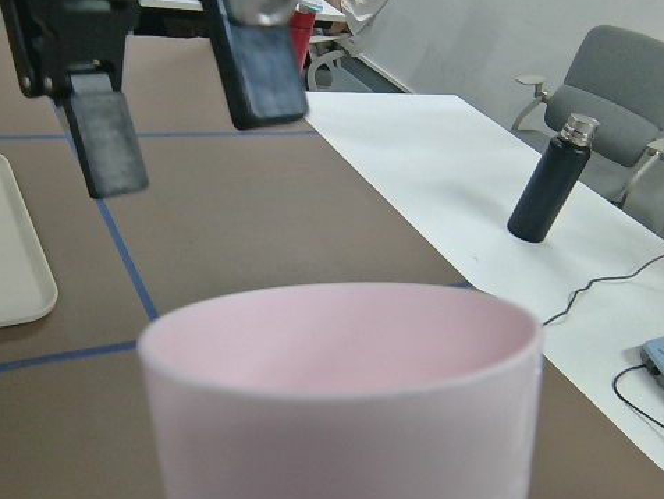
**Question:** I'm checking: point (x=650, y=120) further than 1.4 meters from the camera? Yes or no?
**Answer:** yes

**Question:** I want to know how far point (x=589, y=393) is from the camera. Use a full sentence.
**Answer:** The range from the camera to point (x=589, y=393) is 0.871 meters.

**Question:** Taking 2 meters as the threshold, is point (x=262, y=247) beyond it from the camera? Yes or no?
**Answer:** no

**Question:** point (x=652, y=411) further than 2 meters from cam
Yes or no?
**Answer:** no

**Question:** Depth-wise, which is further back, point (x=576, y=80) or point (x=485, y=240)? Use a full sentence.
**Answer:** Looking at point (x=576, y=80) and point (x=485, y=240), the one further back is point (x=576, y=80).

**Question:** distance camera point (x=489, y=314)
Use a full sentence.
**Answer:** The camera depth at point (x=489, y=314) is 0.141 meters.

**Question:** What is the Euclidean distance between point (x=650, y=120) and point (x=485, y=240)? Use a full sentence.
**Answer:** Between point (x=650, y=120) and point (x=485, y=240), the distance is 1.609 meters.

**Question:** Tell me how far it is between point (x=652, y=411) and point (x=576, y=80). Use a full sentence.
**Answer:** Point (x=576, y=80) lies at a distance from point (x=652, y=411) of about 1.965 meters.

